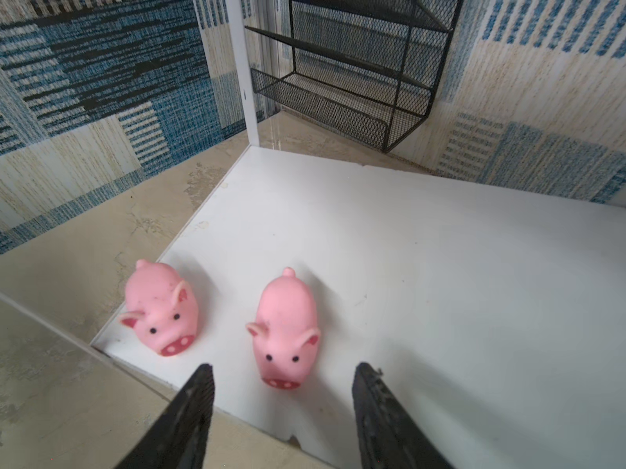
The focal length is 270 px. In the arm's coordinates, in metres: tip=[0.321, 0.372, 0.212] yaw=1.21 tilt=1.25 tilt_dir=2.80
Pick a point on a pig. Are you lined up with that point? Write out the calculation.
Pig: at (285, 328)
Going straight down, the gripper lands at: (286, 409)
Offset right in the picture: about 0.001 m
Offset up in the picture: about 0.023 m
Picture right, in the arm's axes = (cos(yaw), sin(yaw)) = (cos(1.21), sin(1.21)) = (0.353, 0.936)
Picture up, in the arm's axes = (-sin(yaw), cos(yaw)) = (-0.936, 0.353)
Move = offset right * picture right + offset up * picture up = 0.001 * (0.353, 0.936) + 0.023 * (-0.936, 0.353) = (-0.021, 0.009) m
New position = tip + move = (0.321, 0.372) + (-0.021, 0.009) = (0.300, 0.381) m
Distance to move = sqrt((-0.021)^2 + 0.009^2) = 0.023 m
Lined up (within 0.02 m)? 0.023 >= 0.02, so no
